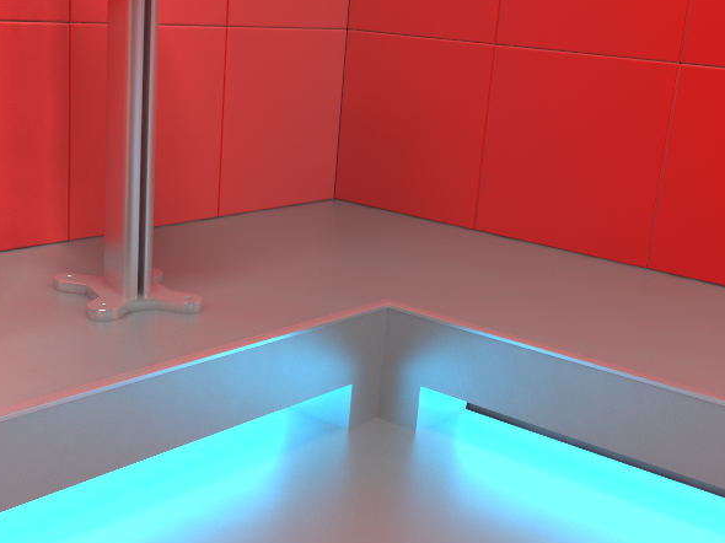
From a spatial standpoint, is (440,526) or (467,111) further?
(467,111)

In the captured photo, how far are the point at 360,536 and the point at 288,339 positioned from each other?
403 mm

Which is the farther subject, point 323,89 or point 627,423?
point 323,89

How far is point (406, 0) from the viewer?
10.1 feet

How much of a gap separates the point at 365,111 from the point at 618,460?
140 cm

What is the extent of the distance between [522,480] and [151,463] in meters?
0.70

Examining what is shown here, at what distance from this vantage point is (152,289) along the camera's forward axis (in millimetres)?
2134

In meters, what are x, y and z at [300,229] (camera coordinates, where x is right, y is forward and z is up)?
(-0.16, 2.88, 0.11)

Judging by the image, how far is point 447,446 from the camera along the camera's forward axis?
2.19 m

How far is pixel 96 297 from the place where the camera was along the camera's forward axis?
2.08 metres

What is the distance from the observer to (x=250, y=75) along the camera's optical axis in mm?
2917

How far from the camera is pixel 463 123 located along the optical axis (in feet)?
9.87

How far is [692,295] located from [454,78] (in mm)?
904

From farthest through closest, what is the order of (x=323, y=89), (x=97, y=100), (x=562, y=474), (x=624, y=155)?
(x=323, y=89), (x=624, y=155), (x=97, y=100), (x=562, y=474)

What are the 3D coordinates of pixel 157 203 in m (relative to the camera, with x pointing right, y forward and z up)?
(-0.52, 2.75, 0.17)

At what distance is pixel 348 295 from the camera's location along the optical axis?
2.29 metres

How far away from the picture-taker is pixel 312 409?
7.49 feet

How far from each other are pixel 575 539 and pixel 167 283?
975 millimetres

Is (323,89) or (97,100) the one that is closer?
(97,100)

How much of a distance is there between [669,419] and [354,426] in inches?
25.4

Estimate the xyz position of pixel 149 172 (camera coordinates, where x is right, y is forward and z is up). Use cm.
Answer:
(-40, 202, 18)

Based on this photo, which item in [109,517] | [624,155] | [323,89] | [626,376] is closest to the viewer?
[109,517]

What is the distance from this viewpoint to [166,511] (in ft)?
5.95
